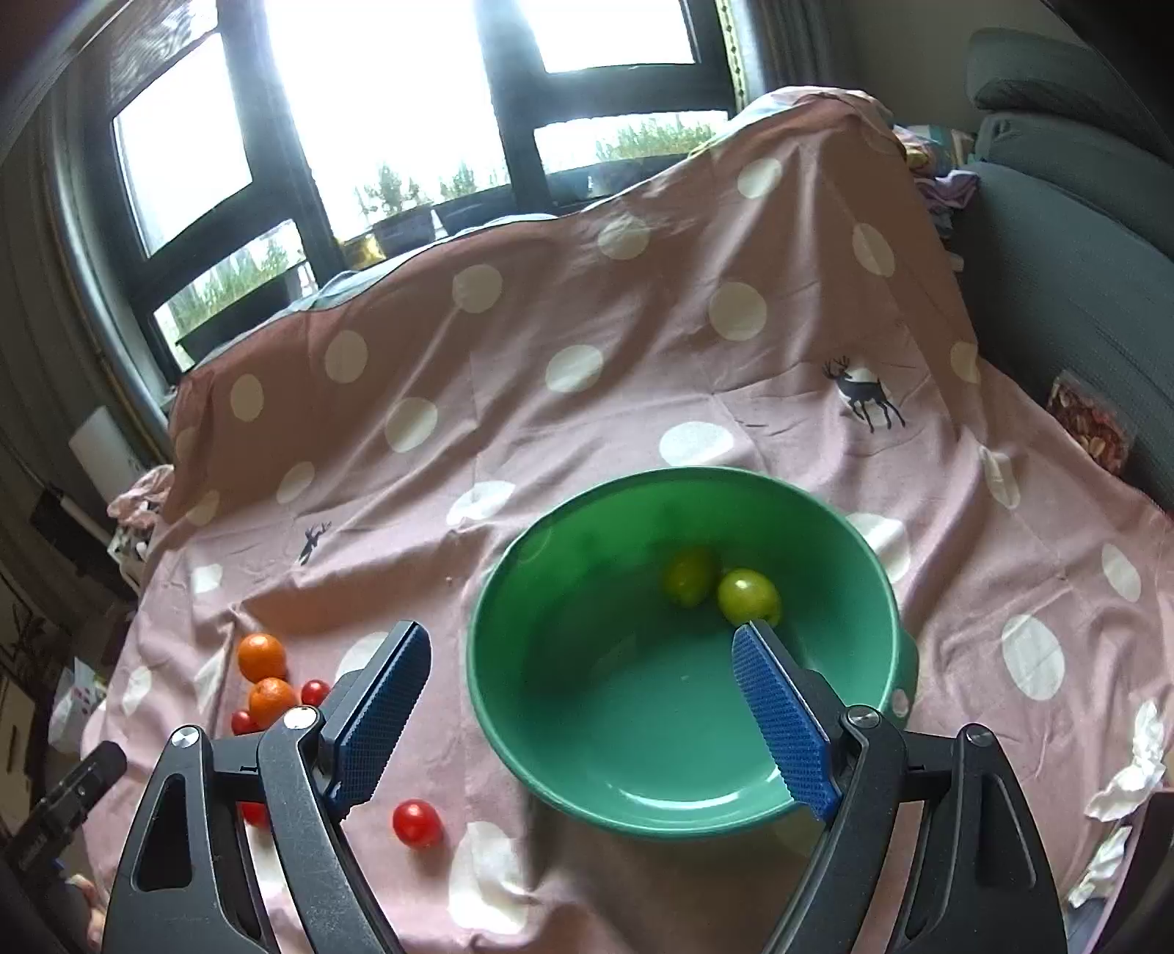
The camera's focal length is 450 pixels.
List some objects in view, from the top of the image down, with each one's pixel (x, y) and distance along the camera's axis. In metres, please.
1. green lime: [691, 575]; 0.273 m
2. green lime: [744, 595]; 0.247 m
3. red cherry tomato: [313, 693]; 0.266 m
4. green plastic basin: [620, 705]; 0.244 m
5. red cherry tomato: [241, 721]; 0.251 m
6. red cherry tomato: [415, 823]; 0.189 m

